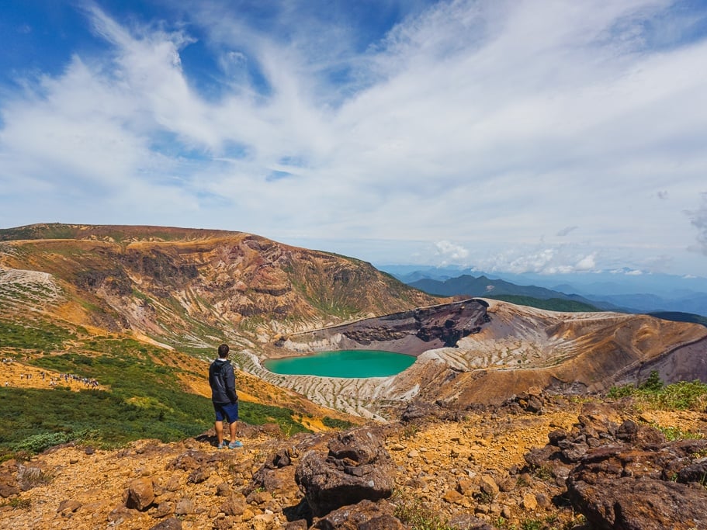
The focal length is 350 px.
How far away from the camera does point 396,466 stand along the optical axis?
754 centimetres

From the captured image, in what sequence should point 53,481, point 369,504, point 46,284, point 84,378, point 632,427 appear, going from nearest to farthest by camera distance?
point 369,504
point 632,427
point 53,481
point 84,378
point 46,284

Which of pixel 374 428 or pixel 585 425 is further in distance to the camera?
pixel 374 428

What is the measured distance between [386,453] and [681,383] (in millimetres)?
12473

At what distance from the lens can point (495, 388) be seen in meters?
56.9

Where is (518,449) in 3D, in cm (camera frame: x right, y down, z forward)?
(394, 441, 822)

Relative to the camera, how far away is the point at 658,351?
66.2m

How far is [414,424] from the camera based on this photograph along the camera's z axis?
10672 mm

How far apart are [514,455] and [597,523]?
13.9 feet

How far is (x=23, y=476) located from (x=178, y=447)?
136 inches

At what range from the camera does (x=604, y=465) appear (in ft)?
17.7

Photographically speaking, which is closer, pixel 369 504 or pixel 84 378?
pixel 369 504

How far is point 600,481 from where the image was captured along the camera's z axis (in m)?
4.80

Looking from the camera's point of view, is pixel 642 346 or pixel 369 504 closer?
pixel 369 504

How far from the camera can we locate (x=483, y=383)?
60.0m

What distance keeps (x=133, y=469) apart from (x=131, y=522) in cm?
318

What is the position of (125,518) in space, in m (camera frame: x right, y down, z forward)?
(-4.24, 4.73, 6.55)

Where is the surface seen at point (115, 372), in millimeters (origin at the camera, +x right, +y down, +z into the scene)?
(-17967, 8188, 26641)

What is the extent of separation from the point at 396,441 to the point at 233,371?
495 cm

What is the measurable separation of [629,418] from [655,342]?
82.2 meters

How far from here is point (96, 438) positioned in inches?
475

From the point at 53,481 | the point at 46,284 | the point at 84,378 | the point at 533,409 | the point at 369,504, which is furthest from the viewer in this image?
the point at 46,284

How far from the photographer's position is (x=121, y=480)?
852cm
